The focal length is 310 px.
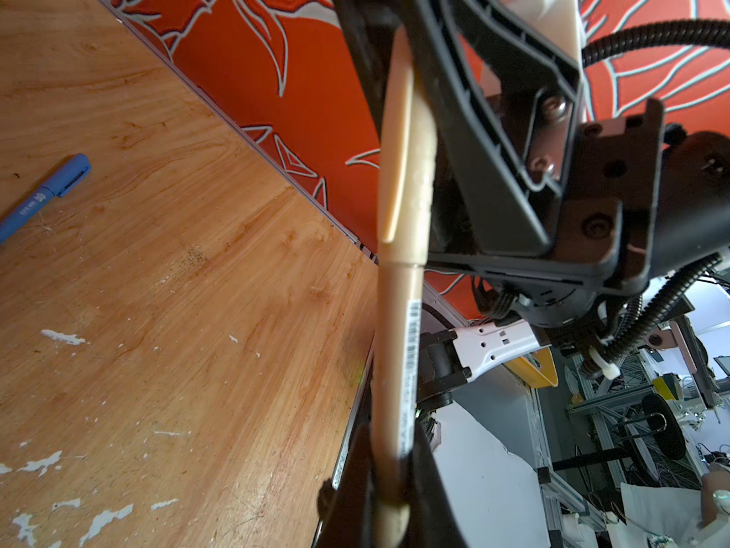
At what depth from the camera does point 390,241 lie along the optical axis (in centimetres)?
7.8

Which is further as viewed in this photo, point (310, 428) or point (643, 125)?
point (310, 428)

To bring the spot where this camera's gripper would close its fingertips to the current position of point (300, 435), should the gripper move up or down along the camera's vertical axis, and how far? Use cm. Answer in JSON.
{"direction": "down", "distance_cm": 12.9}

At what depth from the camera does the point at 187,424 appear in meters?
0.313

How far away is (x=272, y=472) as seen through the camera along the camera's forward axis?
1.111 feet

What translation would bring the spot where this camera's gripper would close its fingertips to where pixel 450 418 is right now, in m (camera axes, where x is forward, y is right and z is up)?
(0.464, 0.151, -0.199)

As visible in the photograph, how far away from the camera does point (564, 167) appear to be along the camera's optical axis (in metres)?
0.092

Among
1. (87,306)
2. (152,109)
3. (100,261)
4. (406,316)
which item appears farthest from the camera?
(152,109)

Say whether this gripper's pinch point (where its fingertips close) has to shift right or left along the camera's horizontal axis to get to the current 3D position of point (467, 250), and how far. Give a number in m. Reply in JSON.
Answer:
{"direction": "right", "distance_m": 0.030}

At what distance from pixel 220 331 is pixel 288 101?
0.420 metres

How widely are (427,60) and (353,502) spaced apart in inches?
3.57

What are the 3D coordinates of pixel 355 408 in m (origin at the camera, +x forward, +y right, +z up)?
(0.440, -0.012, -0.175)

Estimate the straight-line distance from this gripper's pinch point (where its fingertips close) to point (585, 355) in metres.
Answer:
0.169

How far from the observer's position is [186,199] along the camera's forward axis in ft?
1.394

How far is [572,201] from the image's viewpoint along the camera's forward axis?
0.298 feet

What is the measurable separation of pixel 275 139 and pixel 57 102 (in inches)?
12.42

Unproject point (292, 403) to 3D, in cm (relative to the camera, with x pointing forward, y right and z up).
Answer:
(38.6, -8.6, -14.6)

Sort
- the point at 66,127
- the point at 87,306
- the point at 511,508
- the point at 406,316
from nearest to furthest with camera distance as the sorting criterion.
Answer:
the point at 406,316, the point at 87,306, the point at 66,127, the point at 511,508

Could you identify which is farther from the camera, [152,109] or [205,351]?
[152,109]

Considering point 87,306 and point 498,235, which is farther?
point 87,306

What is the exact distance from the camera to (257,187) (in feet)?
1.702

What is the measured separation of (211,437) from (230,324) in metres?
0.114

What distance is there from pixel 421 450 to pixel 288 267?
0.426m

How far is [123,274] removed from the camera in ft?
1.106

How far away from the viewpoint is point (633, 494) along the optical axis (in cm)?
100.0

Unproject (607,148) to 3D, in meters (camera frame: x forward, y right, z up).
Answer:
(0.096, 0.082, 0.039)

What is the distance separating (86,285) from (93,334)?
4.7 cm
